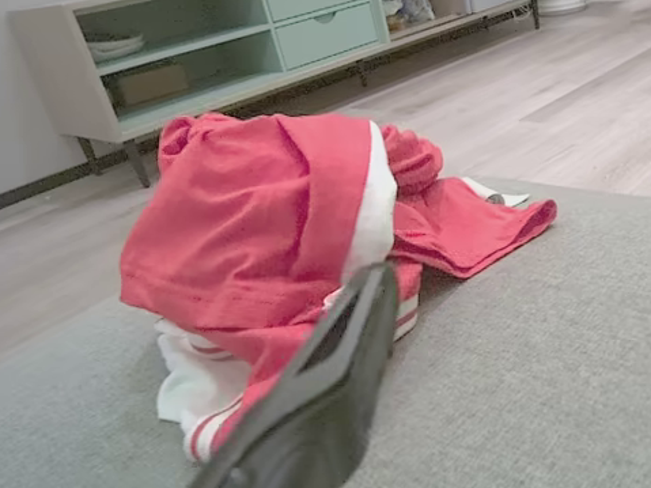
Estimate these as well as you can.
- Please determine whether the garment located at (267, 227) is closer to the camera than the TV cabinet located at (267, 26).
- Yes.
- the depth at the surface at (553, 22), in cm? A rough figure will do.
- 301 cm.
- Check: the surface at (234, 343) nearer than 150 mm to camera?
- No.
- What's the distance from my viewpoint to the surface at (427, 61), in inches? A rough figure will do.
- It's 110 in away.
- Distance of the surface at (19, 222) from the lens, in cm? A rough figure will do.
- 211 cm, roughly.
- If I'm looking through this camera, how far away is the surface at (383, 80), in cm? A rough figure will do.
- Roughly 268 cm from the viewpoint.
